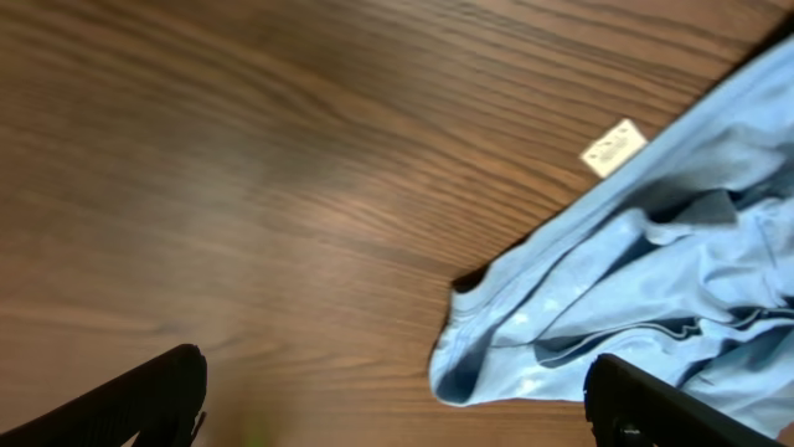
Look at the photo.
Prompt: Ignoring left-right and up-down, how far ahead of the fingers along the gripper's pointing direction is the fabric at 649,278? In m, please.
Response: That'd be 0.131 m.

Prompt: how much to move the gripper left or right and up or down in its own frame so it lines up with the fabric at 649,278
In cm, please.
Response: It's 15.1 cm to the right and 6.3 cm down in the gripper's frame.

